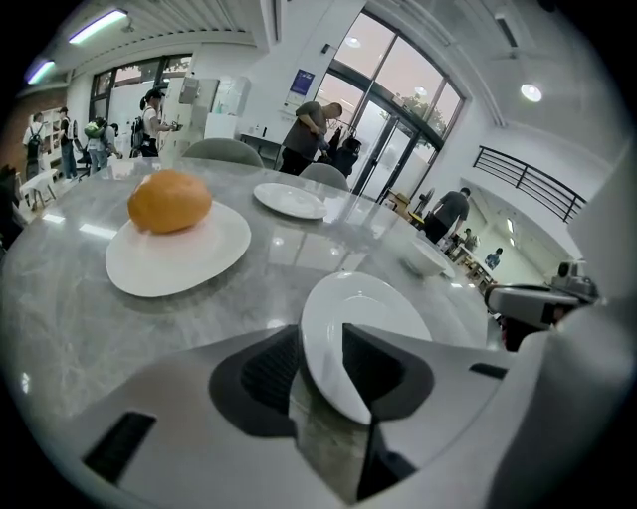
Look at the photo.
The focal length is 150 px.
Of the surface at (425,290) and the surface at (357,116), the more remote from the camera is the surface at (357,116).
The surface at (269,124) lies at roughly 209.5 centimeters from the camera.
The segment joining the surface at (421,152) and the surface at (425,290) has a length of 475.6 centimeters.
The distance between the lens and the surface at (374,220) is 44.3 centimeters.
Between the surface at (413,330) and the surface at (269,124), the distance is 320.3 centimeters.
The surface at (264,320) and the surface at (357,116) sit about 383.3 centimeters from each other.
